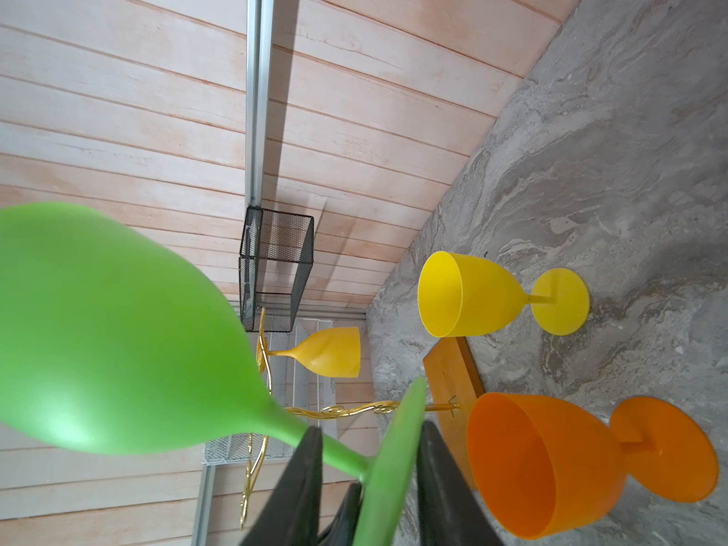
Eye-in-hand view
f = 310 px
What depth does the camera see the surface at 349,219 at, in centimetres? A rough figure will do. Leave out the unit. 72
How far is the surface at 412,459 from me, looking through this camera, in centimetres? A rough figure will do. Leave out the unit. 9
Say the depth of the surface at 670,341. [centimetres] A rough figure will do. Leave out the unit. 27
